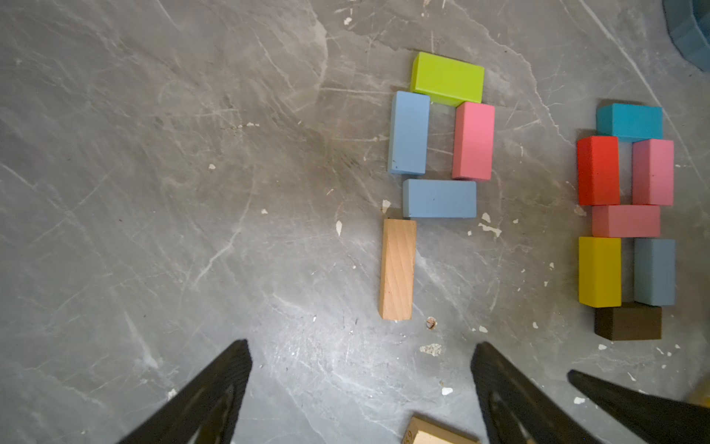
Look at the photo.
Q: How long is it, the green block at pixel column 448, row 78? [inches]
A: 2.5 in, roughly.
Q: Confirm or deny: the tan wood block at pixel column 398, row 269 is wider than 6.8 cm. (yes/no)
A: No.
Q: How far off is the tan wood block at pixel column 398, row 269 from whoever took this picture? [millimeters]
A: 199 mm, roughly.
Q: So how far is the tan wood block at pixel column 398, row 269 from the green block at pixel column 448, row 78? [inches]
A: ~6.1 in
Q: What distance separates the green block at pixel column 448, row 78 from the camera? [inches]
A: 8.2 in, roughly.
